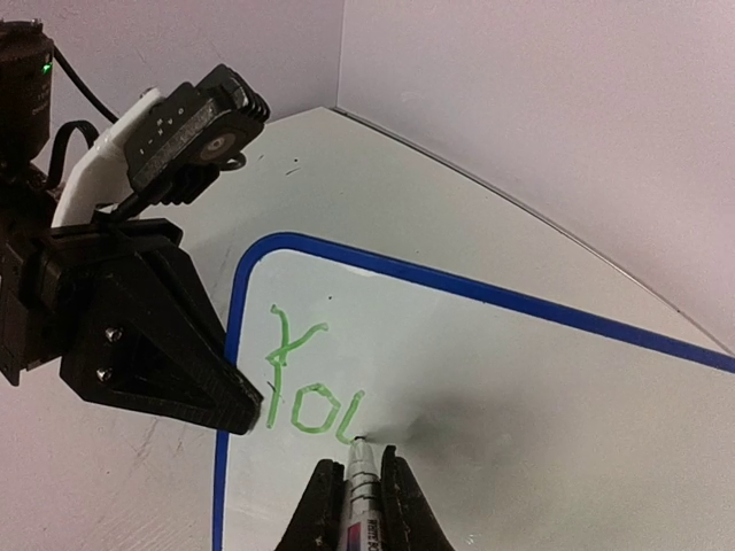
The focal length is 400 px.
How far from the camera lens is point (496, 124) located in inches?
20.22

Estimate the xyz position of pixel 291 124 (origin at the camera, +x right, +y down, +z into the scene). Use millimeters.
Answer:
(-114, -253, 623)

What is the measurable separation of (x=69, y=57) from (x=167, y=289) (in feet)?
1.41

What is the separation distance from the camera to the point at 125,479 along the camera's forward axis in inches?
8.92

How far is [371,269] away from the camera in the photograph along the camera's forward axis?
0.417ft

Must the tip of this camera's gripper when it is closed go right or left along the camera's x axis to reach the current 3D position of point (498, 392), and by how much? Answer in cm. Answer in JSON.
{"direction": "right", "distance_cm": 4.4}

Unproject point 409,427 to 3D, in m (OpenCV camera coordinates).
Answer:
(0.018, 0.053, 0.132)

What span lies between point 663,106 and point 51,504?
69.9cm

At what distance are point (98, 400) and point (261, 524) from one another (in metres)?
0.09

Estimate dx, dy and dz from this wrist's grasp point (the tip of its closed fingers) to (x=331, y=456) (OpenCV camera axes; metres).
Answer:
(-0.013, 0.018, 0.047)

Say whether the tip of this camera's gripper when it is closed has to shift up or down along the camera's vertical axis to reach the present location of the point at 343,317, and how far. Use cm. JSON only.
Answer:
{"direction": "up", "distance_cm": 3.7}

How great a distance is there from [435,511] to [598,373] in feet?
0.26

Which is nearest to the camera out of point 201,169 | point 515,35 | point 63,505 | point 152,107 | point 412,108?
point 152,107

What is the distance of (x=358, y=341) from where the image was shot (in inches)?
5.17

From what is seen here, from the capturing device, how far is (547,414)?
11.9cm

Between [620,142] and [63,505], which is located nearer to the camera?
[63,505]

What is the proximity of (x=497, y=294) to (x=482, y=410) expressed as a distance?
40mm

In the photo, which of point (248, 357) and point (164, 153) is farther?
point (248, 357)

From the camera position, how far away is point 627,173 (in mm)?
407

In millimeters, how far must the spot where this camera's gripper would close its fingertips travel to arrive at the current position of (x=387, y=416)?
40

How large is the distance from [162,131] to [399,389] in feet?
0.39

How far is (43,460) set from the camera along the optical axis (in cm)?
21.8

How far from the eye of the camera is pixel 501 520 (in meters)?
0.13

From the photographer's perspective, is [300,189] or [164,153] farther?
[300,189]

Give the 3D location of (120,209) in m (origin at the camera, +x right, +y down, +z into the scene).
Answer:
(-0.099, -0.027, 0.142)

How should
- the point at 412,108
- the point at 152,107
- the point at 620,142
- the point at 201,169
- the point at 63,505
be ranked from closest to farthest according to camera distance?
the point at 152,107
the point at 201,169
the point at 63,505
the point at 620,142
the point at 412,108

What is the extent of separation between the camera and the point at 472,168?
0.58 m
